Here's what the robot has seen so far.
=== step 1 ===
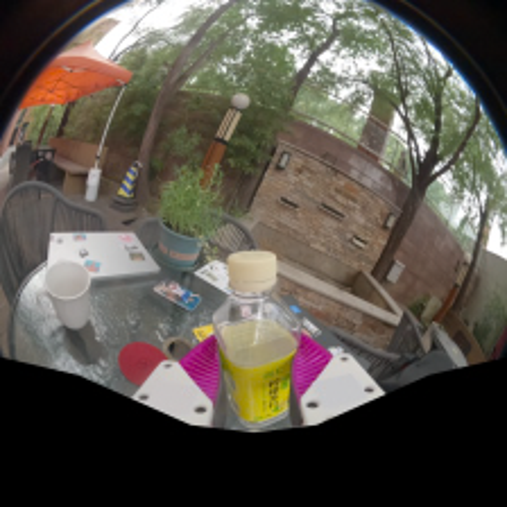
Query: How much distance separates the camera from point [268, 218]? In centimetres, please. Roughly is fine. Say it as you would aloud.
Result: Three hundred twenty-nine centimetres.
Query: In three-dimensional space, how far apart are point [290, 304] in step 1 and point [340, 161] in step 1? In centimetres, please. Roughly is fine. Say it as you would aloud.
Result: Three hundred twenty-one centimetres.
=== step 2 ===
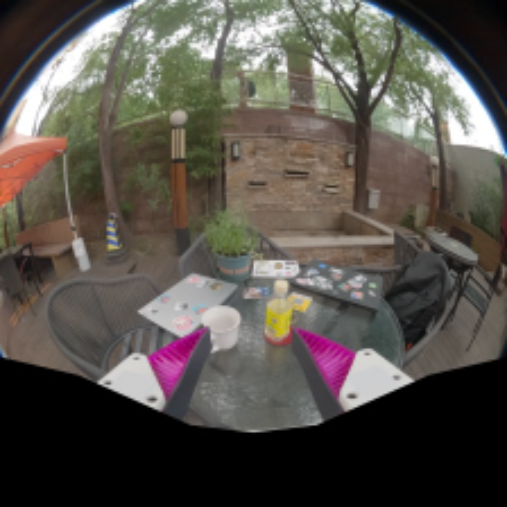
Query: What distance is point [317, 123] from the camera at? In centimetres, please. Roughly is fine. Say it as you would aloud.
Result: Three hundred eight centimetres.
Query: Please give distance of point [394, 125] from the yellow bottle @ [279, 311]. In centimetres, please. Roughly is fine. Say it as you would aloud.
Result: Five hundred forty-six centimetres.
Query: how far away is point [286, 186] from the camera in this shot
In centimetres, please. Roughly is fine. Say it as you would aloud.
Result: Three hundred forty-five centimetres.
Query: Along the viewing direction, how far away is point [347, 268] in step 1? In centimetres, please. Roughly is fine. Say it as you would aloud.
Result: Three hundred forty centimetres.
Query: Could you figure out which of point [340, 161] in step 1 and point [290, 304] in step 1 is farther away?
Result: Point [340, 161] in step 1.
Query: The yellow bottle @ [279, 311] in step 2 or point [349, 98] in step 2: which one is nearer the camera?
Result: The yellow bottle @ [279, 311] in step 2.
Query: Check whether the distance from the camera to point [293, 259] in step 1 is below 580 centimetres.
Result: Yes.
